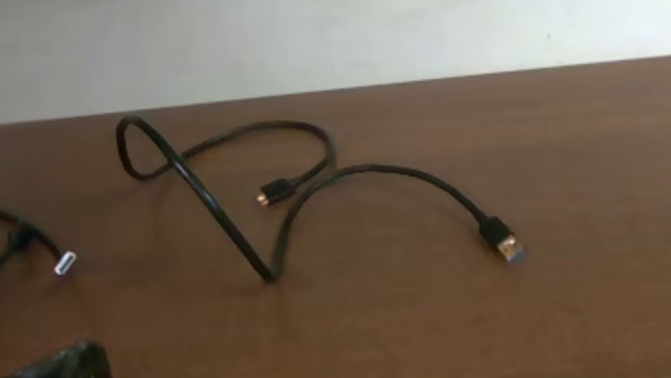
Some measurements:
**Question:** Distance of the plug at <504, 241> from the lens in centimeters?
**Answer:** 36.9

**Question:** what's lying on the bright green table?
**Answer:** the table is actually brown, and there are black cables lying on it.

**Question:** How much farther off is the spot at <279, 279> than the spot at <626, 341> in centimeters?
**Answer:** 9.4

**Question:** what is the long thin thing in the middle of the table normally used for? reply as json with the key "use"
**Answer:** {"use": "connecting devices to transfer data or power"}

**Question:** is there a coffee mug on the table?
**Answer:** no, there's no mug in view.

